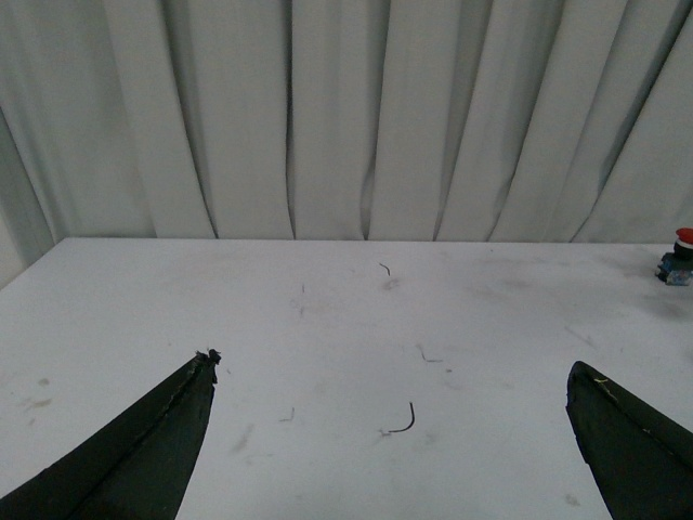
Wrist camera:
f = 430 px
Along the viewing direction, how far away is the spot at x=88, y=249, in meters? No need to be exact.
0.65 m

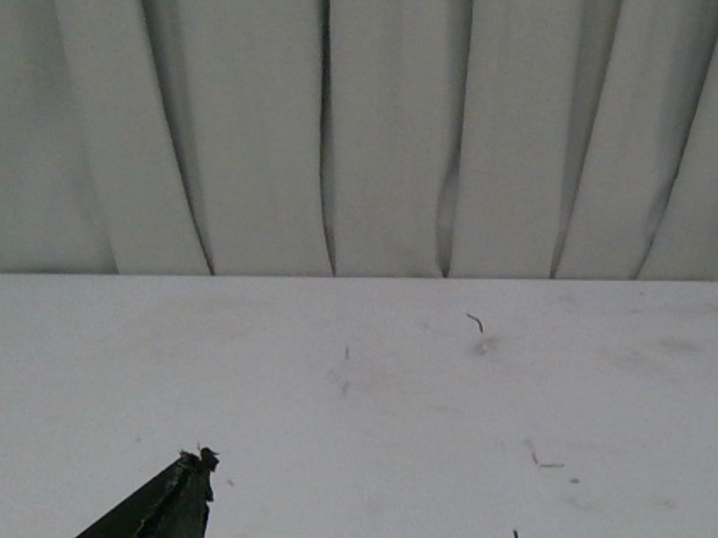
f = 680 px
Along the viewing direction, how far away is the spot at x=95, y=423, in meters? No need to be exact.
0.51 m

